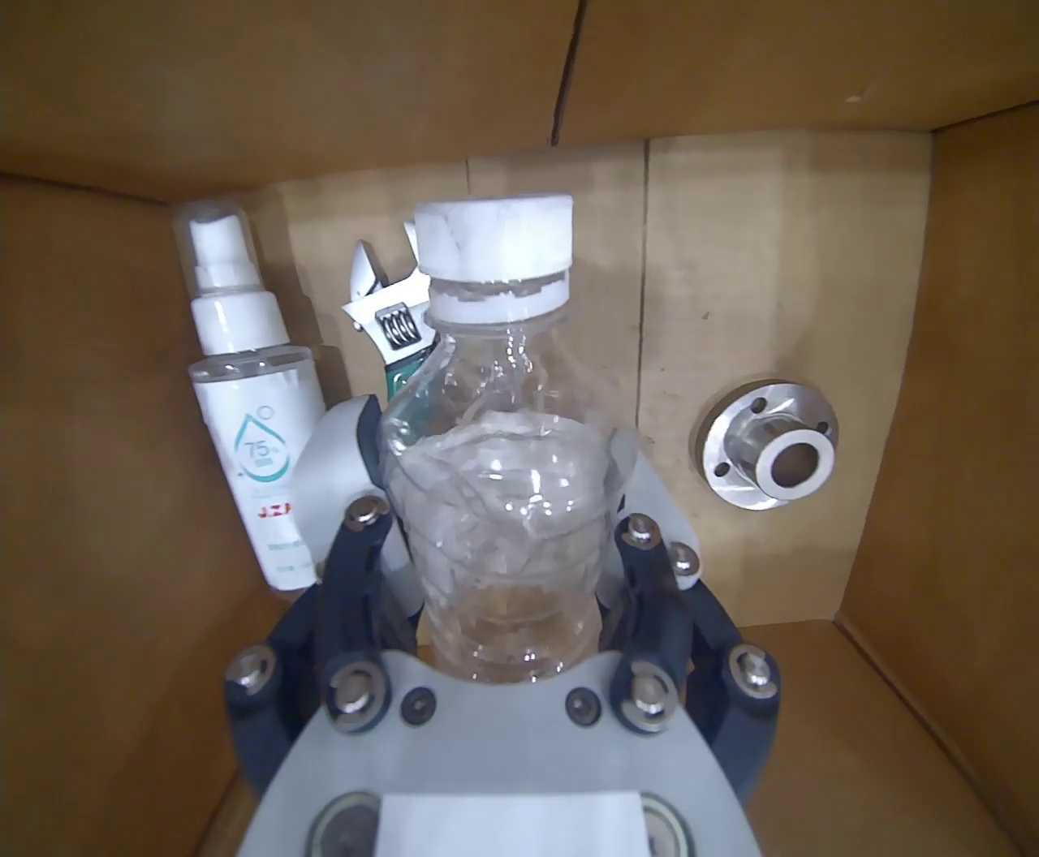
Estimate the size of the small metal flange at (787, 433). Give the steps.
Physical size ≈ 5.7 cm
Edge pixels: (704, 476), (833, 411)
Size in the image = √((833 − 704)² + (476 − 411)²) = 144 px
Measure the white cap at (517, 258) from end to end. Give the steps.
Physical size ≈ 3.2 cm
Edge pixels: (419, 264), (572, 256)
Size in the image = √((572 − 419)² + (264 − 256)²) = 153 px
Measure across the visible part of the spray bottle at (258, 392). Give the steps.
Physical size ≈ 3.8 cm
Edge pixels: (201, 411), (315, 374)
Size in the image = √((315 − 201)² + (411 − 374)²) = 120 px
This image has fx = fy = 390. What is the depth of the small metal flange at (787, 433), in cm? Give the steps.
Depth = focal length × physical size ÷ size in the image = 390 × 5.7 ÷ 144 = 15.4 cm
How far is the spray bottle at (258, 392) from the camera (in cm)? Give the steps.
Depth = focal length × physical size ÷ size in the image = 390 × 3.8 ÷ 120 = 12.3 cm
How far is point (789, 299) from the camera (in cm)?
14.9
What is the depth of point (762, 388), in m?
0.15
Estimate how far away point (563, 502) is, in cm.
8.5
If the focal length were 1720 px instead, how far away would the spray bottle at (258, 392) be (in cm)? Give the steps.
Depth = focal length × physical size ÷ size in the image = 1720 × 3.8 ÷ 120 = 54.5 cm
